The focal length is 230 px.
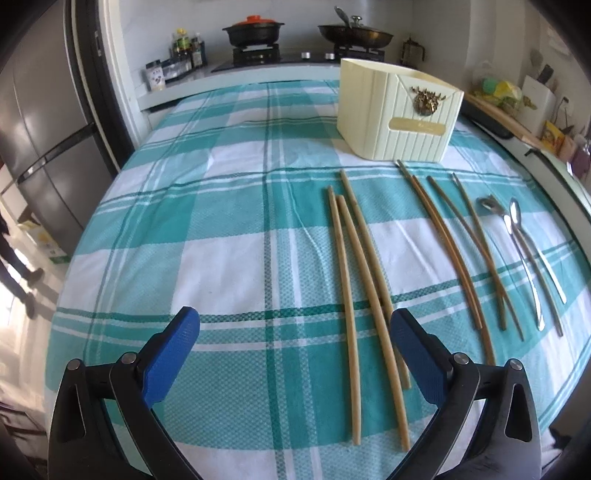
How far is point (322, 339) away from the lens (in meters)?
0.144

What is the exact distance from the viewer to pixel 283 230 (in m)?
0.204

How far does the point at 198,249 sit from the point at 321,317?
0.122 metres

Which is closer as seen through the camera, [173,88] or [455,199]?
[455,199]

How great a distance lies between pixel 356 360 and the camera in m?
0.131

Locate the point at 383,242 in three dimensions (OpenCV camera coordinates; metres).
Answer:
(0.081, -0.002, 0.193)

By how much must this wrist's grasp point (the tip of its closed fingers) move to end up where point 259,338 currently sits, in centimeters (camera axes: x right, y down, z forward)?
(-2.3, 2.9, 1.5)

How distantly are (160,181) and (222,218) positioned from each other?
5.35 inches

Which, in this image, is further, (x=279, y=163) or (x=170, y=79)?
(x=170, y=79)

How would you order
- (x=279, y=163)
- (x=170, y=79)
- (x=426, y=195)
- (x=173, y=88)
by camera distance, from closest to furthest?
(x=426, y=195)
(x=279, y=163)
(x=173, y=88)
(x=170, y=79)

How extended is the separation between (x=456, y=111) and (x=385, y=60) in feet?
3.651

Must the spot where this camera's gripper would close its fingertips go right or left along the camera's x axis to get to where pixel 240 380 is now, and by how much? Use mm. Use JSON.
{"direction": "left", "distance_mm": 34}

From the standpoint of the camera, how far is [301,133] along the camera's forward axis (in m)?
0.326

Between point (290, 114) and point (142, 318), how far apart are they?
40.3 cm

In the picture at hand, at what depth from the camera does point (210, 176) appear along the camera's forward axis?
0.861 ft

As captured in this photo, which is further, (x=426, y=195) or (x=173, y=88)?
(x=173, y=88)

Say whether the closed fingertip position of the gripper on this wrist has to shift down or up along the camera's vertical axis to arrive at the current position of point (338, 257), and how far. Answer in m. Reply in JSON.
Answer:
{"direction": "up", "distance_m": 0.024}

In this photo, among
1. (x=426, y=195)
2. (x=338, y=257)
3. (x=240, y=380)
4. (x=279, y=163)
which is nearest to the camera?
(x=240, y=380)

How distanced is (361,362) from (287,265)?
0.093 meters

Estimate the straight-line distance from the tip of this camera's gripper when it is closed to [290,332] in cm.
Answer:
3.0

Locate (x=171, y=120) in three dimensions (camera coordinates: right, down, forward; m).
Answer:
(-0.289, -0.294, 0.429)

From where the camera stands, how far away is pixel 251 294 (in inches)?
6.55

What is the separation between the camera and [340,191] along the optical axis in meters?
0.238

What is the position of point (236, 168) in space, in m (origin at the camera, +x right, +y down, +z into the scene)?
(-0.072, -0.096, 0.271)

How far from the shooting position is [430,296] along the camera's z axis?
158mm

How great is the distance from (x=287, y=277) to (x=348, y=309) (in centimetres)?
5.2

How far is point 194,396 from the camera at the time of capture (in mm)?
118
